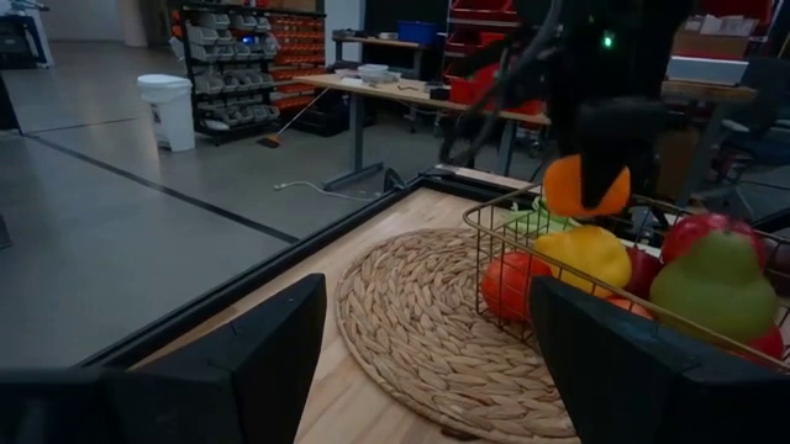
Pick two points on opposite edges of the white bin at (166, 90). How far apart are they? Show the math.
True span: about 60.9 cm
Opposite edges: (164, 76), (168, 147)
Span in the image = sqrt((168 - 164)^2 + (147 - 76)^2) = 71 px
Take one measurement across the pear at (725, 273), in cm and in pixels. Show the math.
True span: about 7.4 cm
Opposite edges: (702, 326), (743, 236)
Span in the image = sqrt((743 - 702)^2 + (326 - 236)^2) = 99 px
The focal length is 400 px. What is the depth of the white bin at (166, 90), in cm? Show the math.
Depth = focal length * true span / span in the image = 400 * 60.9 / 71 = 343.1 cm
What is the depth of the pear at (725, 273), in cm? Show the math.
Depth = focal length * true span / span in the image = 400 * 7.4 / 99 = 29.9 cm
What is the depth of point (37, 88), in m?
5.023
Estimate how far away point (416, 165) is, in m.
3.551
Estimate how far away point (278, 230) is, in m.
2.451
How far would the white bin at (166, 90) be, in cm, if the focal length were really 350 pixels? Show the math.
Depth = focal length * true span / span in the image = 350 * 60.9 / 71 = 300.2 cm
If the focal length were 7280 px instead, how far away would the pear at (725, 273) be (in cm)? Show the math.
Depth = focal length * true span / span in the image = 7280 * 7.4 / 99 = 544.2 cm
